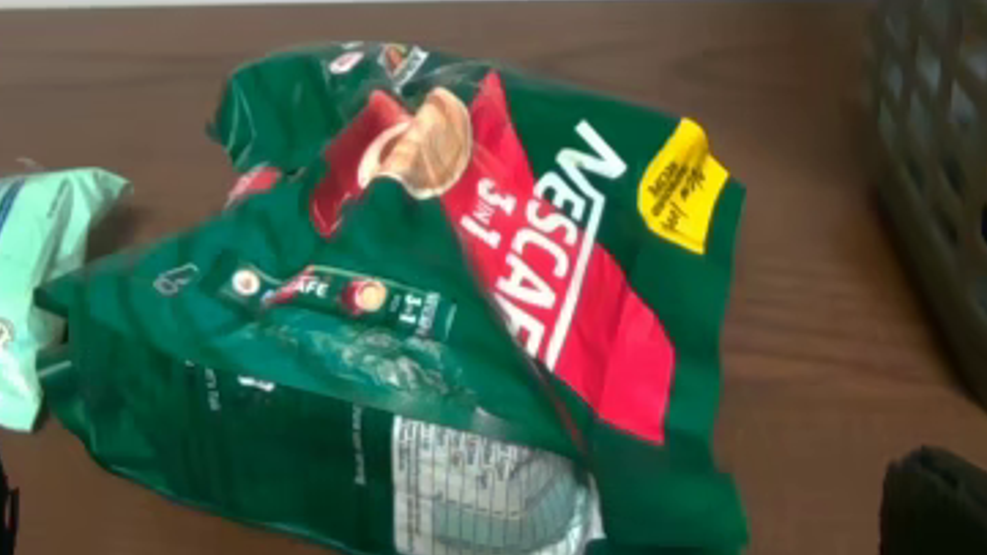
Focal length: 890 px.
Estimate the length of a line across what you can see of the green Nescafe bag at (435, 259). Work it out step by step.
Real size ≈ 17.7 cm
Endpoints: (353, 552), (491, 65)
Apparent size = √((491 − 353)² + (552 − 65)²) = 506 px
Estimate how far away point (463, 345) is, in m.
0.24
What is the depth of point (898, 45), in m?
0.34
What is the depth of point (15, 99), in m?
0.55
